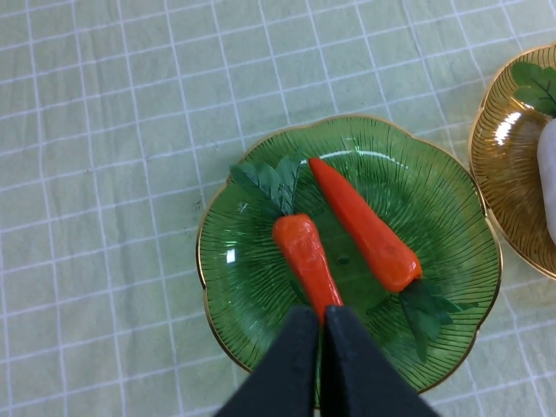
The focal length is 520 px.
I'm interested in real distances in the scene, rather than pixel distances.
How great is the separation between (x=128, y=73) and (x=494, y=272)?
395 mm

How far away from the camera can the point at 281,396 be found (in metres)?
0.078

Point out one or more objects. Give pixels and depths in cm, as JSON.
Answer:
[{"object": "green plate", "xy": [445, 220], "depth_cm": 44.9}]

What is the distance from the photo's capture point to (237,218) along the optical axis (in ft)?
1.513

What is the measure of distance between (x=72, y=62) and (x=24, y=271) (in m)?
0.215

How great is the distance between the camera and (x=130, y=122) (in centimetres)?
52.4

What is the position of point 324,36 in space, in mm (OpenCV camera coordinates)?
(47, -174, 530)

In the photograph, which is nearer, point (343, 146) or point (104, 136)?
point (343, 146)

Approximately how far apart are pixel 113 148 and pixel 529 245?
0.393 m

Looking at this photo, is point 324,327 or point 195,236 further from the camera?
point 195,236

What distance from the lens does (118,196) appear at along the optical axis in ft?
1.649

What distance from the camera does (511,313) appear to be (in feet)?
1.422

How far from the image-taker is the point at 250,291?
0.458 meters

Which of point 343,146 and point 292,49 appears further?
point 292,49

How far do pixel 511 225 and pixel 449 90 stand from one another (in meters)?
0.145

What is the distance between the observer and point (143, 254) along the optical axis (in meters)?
0.484

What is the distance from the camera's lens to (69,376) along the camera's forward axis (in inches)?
18.05

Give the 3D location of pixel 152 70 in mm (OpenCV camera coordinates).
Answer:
(-125, -138, 537)
